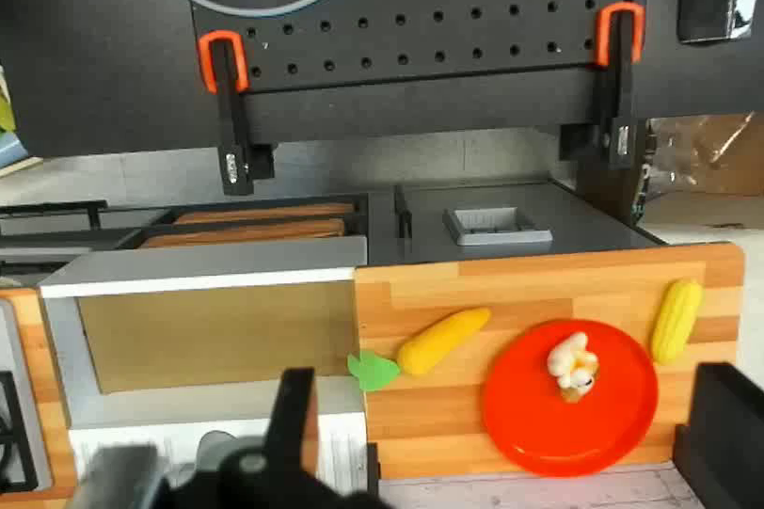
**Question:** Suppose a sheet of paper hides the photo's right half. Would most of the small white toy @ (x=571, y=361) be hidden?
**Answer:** Yes

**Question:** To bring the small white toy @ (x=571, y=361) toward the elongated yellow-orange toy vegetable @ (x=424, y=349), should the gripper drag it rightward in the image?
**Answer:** No

